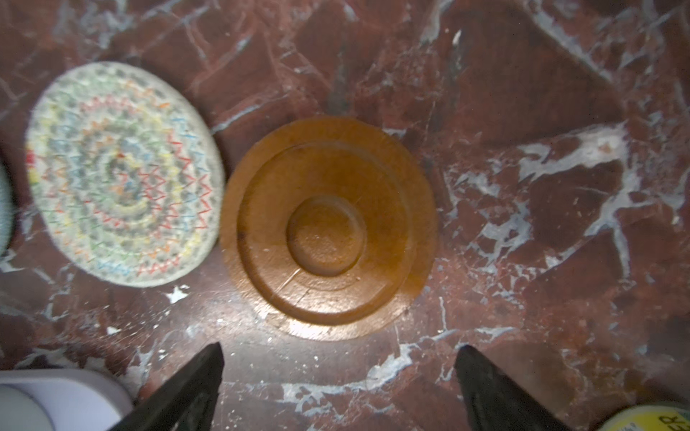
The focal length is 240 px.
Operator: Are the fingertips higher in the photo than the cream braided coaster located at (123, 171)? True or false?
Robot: False.
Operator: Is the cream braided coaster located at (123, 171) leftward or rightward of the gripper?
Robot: From what I can see, left.
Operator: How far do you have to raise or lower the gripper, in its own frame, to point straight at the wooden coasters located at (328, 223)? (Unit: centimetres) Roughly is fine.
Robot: It's 3 centimetres up in the gripper's frame.
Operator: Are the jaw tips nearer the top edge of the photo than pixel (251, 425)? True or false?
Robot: True.
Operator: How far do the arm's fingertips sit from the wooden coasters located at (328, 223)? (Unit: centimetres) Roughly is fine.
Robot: It's 6 centimetres.
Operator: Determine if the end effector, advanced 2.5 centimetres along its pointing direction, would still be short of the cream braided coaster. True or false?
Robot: true
